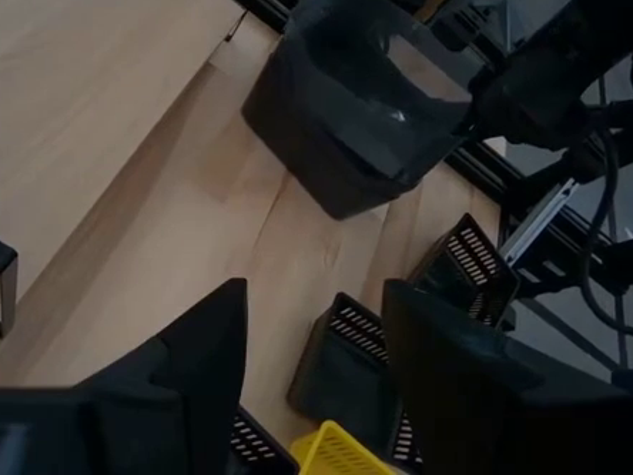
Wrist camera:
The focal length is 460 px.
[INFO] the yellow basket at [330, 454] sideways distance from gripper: 3 cm right
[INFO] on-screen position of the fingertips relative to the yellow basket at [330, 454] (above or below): above
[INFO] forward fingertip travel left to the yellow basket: 21 cm
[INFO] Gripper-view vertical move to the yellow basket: down
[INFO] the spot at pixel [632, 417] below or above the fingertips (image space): below
